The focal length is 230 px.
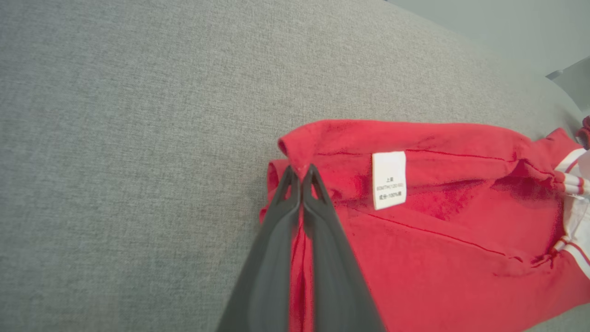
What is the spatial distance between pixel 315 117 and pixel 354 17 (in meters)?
0.138

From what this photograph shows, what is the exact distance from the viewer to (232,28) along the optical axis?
0.177 meters

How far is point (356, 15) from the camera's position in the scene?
23.5cm

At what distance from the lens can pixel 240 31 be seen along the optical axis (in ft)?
0.587

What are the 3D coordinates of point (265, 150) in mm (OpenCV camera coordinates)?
(-20, -6, 153)

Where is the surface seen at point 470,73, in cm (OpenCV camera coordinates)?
(21.9, -10.7, 27.5)

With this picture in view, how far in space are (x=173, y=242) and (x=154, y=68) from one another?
0.368 ft

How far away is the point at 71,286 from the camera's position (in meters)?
0.101

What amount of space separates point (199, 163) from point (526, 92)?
44.5cm

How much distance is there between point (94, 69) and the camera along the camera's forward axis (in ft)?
0.440

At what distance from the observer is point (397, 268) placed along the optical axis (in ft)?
0.507

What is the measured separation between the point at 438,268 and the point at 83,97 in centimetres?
26.3

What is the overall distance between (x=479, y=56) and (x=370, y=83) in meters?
0.219

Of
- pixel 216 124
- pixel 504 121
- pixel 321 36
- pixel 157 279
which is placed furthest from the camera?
pixel 504 121

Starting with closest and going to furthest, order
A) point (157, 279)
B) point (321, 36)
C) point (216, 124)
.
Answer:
point (157, 279), point (216, 124), point (321, 36)

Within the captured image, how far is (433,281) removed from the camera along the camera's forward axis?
161 millimetres

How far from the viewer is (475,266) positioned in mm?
178

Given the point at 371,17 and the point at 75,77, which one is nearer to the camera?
the point at 75,77

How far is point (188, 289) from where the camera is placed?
0.116 meters

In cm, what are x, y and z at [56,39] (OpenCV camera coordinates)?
(-15.3, -7.6, 13.3)

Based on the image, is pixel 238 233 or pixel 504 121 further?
pixel 504 121

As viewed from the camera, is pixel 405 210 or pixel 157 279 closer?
pixel 157 279

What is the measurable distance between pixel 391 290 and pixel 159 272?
143mm
